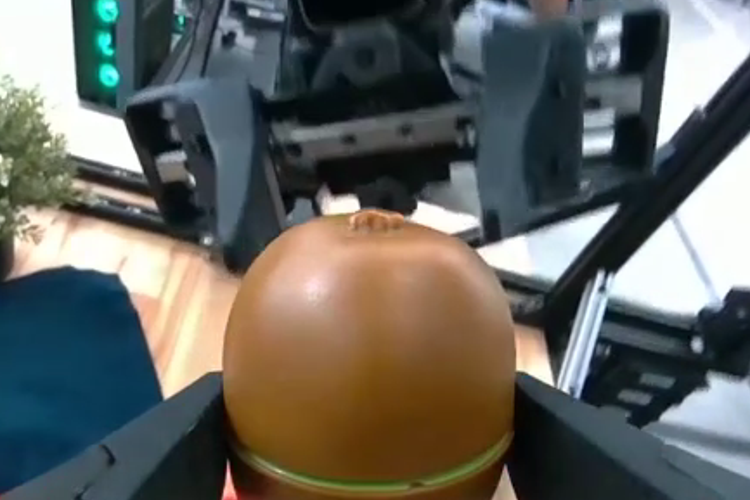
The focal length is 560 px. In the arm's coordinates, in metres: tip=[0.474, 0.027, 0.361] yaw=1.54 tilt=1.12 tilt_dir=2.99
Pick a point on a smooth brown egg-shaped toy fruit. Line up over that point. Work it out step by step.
Smooth brown egg-shaped toy fruit: pixel (369, 400)
Spot straight below the gripper: (375, 402)
Offset right in the picture ≈ -0.009 m
Offset up in the picture ≈ -0.017 m
Picture right, in the arm's axes = (cos(yaw), sin(yaw)) = (cos(1.54), sin(1.54)) = (0.031, 1.000)
Picture up, in the arm's axes = (-sin(yaw), cos(yaw)) = (-1.000, 0.031)
Move = offset right · picture right + offset up · picture up = -0.009 · (0.031, 1.000) + (-0.017) · (-1.000, 0.031) = (0.017, -0.010) m
Target = tip + move = (0.474, 0.027) + (0.017, -0.010) = (0.491, 0.017) m
Length of the move = √(0.017² + (-0.010)²) = 0.01972 m
Lined up already (within 0.02 m)? 0.01972 < 0.02, so yes
